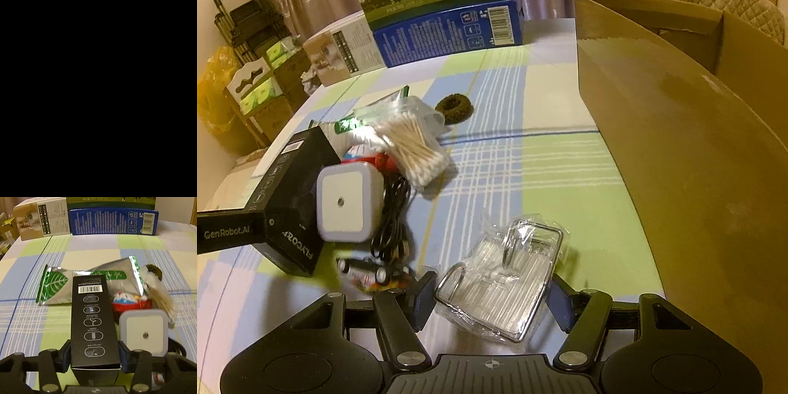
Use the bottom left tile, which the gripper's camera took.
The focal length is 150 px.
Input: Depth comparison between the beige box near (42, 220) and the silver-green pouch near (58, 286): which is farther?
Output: The beige box
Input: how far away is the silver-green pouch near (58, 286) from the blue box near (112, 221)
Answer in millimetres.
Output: About 304 mm
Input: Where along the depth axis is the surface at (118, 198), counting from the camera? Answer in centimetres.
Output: About 39.4 cm
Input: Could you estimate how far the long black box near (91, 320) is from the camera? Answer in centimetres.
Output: About 14.7 cm
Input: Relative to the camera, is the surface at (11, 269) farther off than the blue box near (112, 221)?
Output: Nope
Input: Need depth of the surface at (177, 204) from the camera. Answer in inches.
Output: About 28.1 in
